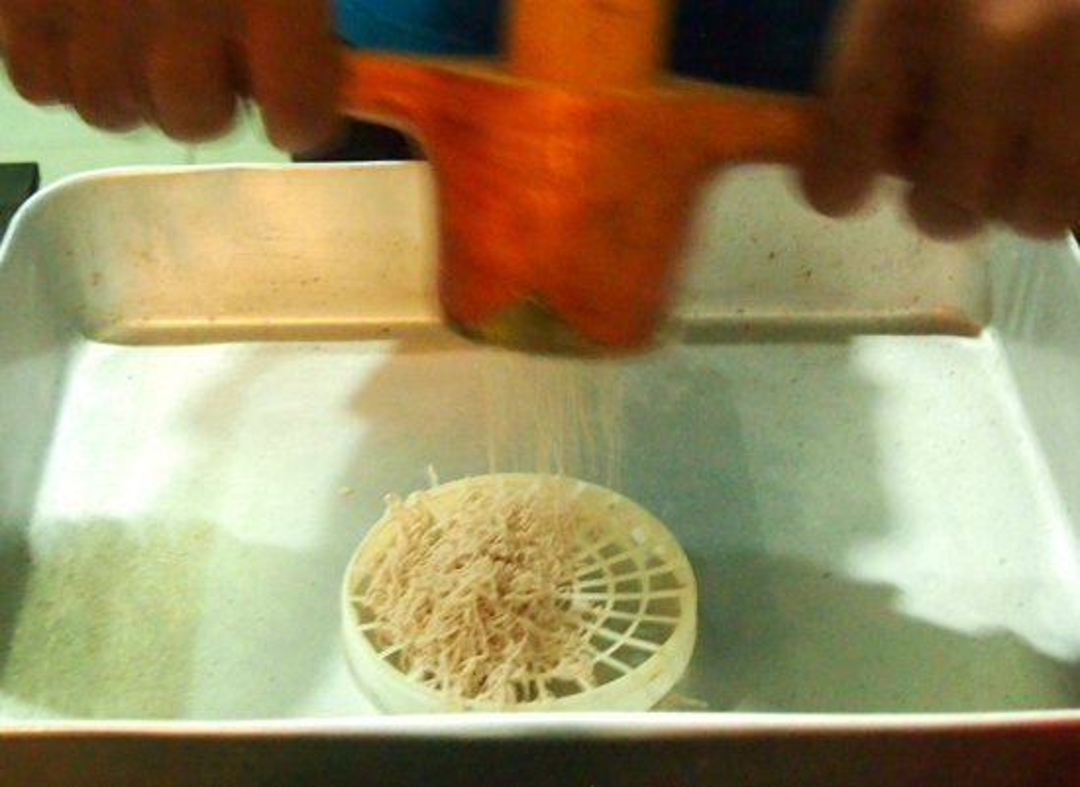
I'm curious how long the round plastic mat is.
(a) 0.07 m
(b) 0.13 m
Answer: b
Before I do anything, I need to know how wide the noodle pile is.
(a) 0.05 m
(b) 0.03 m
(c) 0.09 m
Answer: c
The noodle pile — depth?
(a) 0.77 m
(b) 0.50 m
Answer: a
